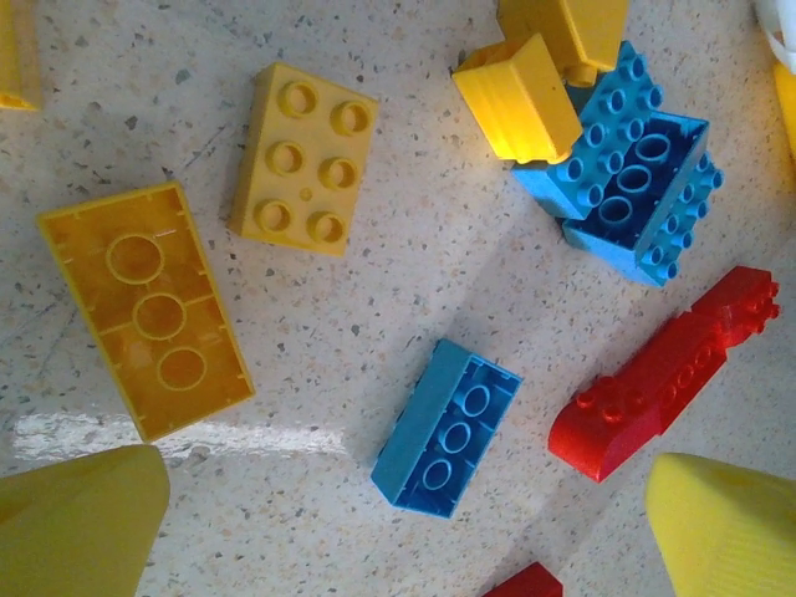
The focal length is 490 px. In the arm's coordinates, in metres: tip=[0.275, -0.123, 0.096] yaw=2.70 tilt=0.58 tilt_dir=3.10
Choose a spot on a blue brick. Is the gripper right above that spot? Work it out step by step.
Blue brick: at (445, 427)
Where the gripper would land: (275, 344)
Gap right in the picture ≈ 0.056 m
Gap up in the picture ≈ -0.037 m
Picture right, in the arm's axes = (cos(yaw), sin(yaw)) = (cos(2.70), sin(2.70)) = (-0.904, 0.427)
Picture up, in the arm's axes = (-sin(yaw), cos(yaw)) = (-0.427, -0.904)
Move = gap right × picture right + gap up × picture up = 0.056 × (-0.904, 0.427) + (-0.037) × (-0.427, -0.904) = (-0.035, 0.057) m
Goal = tip + move = (0.275, -0.123) + (-0.035, 0.057) = (0.240, -0.066) m
Distance to move = √((-0.035)² + 0.057²) = 0.067 m
Lined up (within 0.02 m)? 0.067 ≥ 0.02, so no
